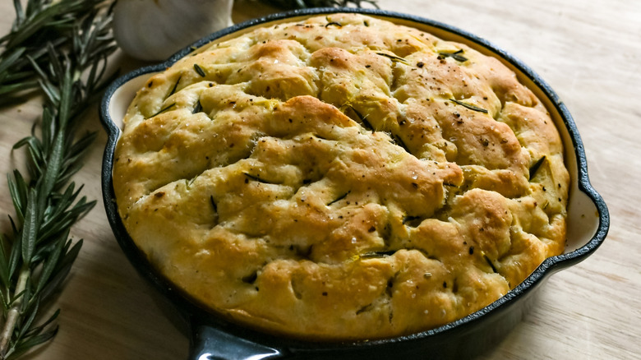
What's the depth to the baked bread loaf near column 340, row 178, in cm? It's roughly 48.1 cm from the lens.
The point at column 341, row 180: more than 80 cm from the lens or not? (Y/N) N
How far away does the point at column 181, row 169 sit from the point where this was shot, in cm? Around 49.8 cm.
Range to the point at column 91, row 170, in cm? Roughly 60.6 cm.
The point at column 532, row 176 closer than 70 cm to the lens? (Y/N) Y
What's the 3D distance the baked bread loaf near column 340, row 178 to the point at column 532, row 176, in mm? The distance is about 112 mm.
